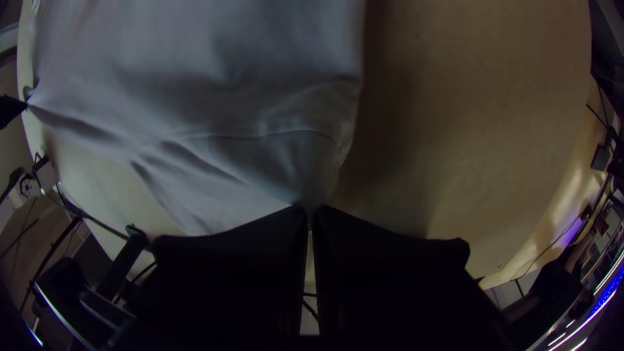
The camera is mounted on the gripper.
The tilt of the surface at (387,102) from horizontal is 0 degrees.
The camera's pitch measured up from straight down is 33 degrees.
